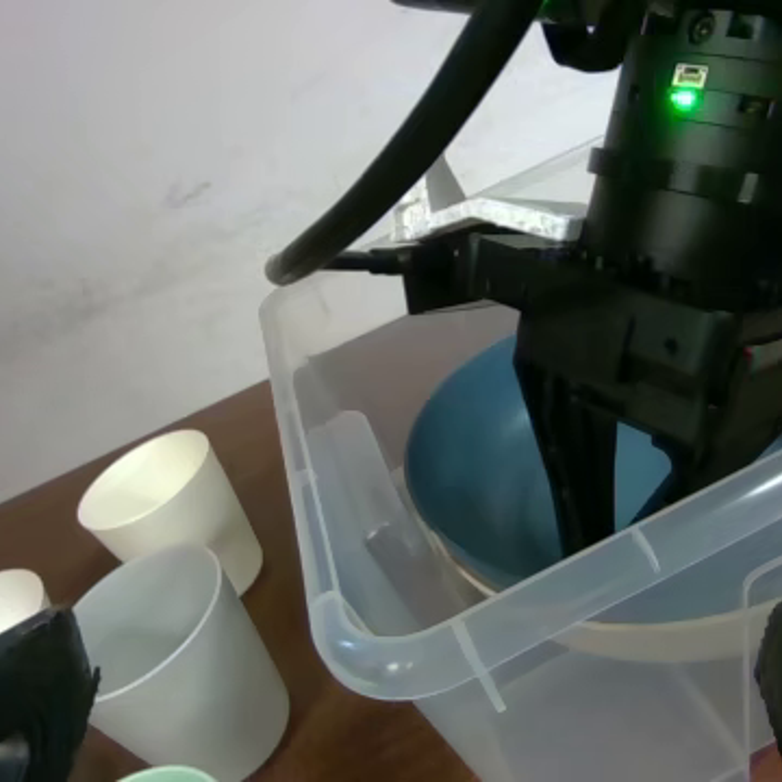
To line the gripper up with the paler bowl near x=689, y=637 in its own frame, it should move 7.3 centimeters to the right and 7.8 centimeters down.
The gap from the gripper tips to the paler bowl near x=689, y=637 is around 13.2 centimeters.
